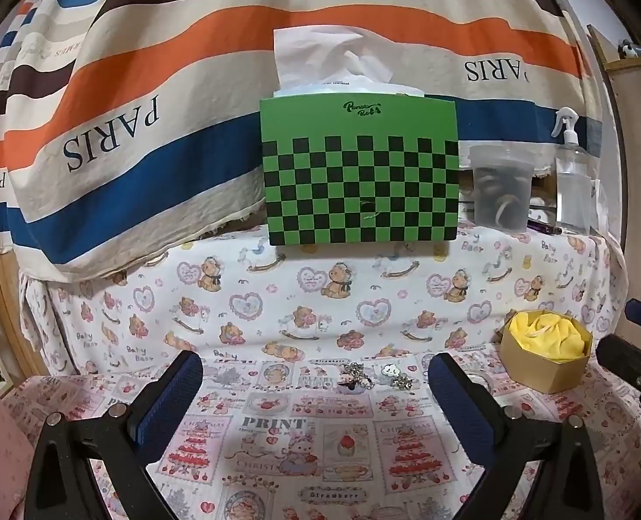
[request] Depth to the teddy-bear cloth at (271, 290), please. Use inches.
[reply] 10.4 in
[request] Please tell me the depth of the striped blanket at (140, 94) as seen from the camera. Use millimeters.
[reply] 198 mm
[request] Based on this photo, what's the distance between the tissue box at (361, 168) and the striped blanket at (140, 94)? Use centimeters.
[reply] 24.8 cm
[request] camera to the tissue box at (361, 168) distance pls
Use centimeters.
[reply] 21.1 cm
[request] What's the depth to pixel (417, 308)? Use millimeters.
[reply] 268 mm
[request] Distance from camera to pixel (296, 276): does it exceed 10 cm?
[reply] yes
